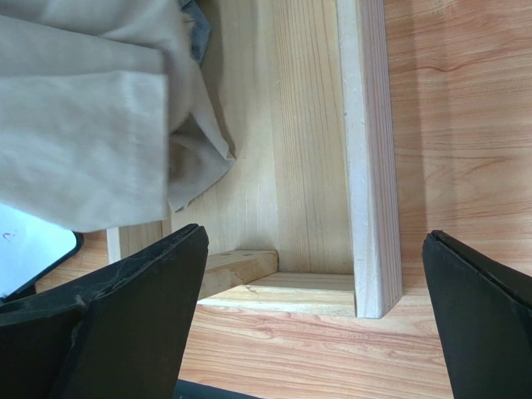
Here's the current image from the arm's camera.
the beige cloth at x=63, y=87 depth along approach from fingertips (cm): 11
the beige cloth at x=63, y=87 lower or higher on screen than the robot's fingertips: higher
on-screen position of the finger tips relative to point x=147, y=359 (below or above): above
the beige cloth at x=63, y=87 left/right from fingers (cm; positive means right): -14
